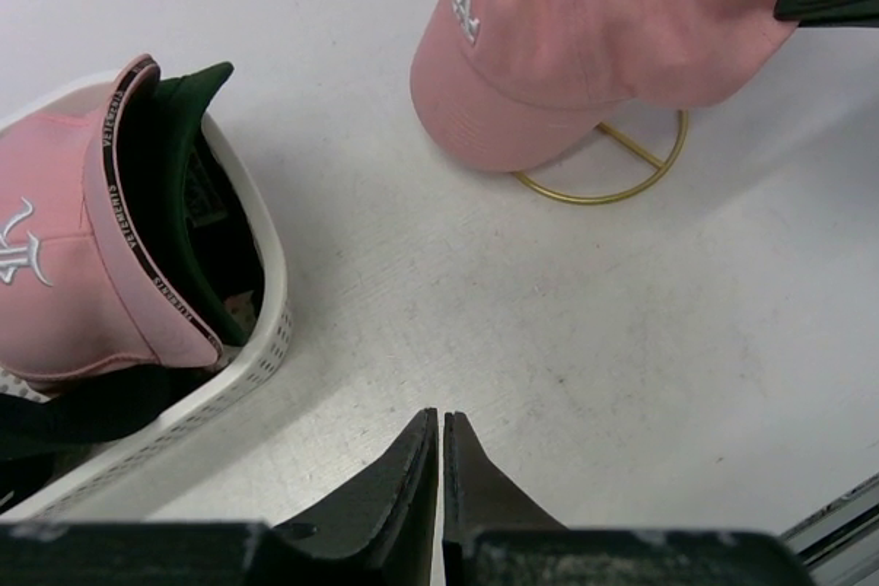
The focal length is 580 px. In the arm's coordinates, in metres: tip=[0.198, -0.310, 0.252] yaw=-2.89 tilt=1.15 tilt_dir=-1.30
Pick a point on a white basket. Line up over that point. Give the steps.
White basket: at (66, 494)
Where the gripper would land: (480, 477)
Error right in the picture ≈ -0.225 m
Error up in the picture ≈ -0.016 m
Picture right, in the arm's axes = (cos(yaw), sin(yaw)) = (cos(-2.89), sin(-2.89)) = (-0.969, -0.249)
Picture up, in the arm's axes = (-sin(yaw), cos(yaw)) = (0.249, -0.969)
Move = error right × picture right + error up × picture up = -0.225 × (-0.969, -0.249) + (-0.016) × (0.249, -0.969) = (0.214, 0.072) m
New position = tip + move = (0.198, -0.310) + (0.214, 0.072) = (0.412, -0.238) m
Distance to move = √(0.214² + 0.072²) = 0.226 m
Lined up already (within 0.02 m)? 0.226 ≥ 0.02, so no
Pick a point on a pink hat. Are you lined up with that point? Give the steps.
Pink hat: at (516, 79)
Where the gripper would land: (480, 477)
Error right in the picture ≈ 0.024 m
Error up in the picture ≈ 0.193 m
Picture right, in the arm's axes = (cos(yaw), sin(yaw)) = (cos(-2.89), sin(-2.89)) = (-0.969, -0.249)
Picture up, in the arm's axes = (-sin(yaw), cos(yaw)) = (0.249, -0.969)
Move = error right × picture right + error up × picture up = 0.024 × (-0.969, -0.249) + 0.193 × (0.249, -0.969) = (0.025, -0.193) m
New position = tip + move = (0.198, -0.310) + (0.025, -0.193) = (0.223, -0.503) m
Distance to move = √(0.025² + (-0.193)²) = 0.195 m
Lined up (within 0.02 m)? 0.195 ≥ 0.02, so no
